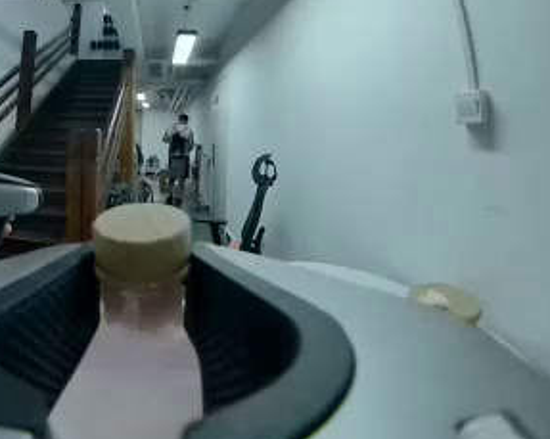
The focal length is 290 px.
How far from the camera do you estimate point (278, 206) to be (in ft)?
7.43

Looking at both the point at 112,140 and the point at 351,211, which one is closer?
the point at 351,211

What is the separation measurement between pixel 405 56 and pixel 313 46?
72.1 cm

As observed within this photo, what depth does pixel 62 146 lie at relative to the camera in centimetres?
252.6

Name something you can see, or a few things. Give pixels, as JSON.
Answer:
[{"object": "small bottle", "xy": [127, 390]}]

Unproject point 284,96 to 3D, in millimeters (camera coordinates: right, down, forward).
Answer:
(107, -836, 2000)

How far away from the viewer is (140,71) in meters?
3.73

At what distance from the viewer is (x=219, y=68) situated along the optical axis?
11.983ft

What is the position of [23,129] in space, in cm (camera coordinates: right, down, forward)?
(-292.2, -88.6, 246.0)

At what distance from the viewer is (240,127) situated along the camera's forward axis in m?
3.02

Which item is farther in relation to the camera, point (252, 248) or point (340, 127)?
point (252, 248)

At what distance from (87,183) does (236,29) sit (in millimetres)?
2537

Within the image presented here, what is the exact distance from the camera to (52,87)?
3.19 m

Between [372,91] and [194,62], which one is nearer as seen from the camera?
[372,91]

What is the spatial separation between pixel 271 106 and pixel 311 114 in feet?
2.10

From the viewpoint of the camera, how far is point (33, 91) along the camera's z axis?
261.5 centimetres

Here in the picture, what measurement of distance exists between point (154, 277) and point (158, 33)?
3.85m

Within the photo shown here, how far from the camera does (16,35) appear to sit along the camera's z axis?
198.3 centimetres
